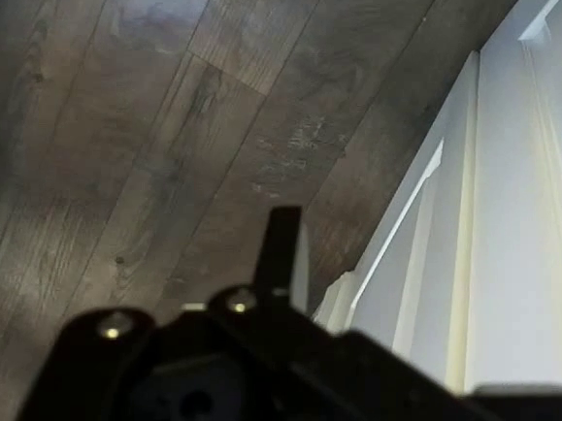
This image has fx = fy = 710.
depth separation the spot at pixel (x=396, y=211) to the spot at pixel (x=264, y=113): 0.18 m.
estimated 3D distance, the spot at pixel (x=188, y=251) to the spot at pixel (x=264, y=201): 0.19 m.
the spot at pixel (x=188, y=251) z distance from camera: 1.37 m.
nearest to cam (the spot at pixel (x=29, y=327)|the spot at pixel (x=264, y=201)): The spot at pixel (x=264, y=201).
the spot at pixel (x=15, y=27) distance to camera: 1.26 m.
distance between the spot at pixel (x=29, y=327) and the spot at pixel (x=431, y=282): 1.19 m.
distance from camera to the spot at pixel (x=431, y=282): 0.56 m.
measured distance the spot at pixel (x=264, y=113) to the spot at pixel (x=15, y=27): 0.45 m.
